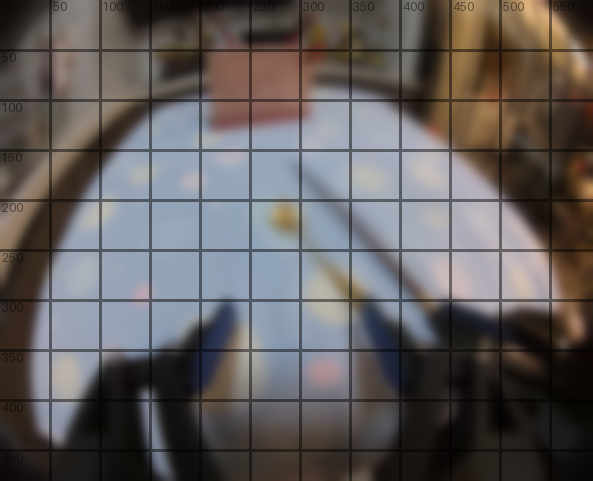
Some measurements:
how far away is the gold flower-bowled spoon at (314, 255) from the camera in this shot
Approx. 17.6 centimeters.
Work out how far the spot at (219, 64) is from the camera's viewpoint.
Approx. 26.3 centimeters.
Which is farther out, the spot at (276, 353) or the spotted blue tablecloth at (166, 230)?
The spotted blue tablecloth at (166, 230).
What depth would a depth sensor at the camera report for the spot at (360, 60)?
Approx. 94.9 centimeters.
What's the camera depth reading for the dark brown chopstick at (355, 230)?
Approx. 19.7 centimeters.
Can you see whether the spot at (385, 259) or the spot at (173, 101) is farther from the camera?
The spot at (173, 101).
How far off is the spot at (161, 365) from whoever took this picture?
Approx. 6.2 centimeters.
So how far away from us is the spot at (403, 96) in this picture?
Approx. 90.7 centimeters.
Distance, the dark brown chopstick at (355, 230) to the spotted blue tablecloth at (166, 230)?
Approx. 17.2 centimeters.
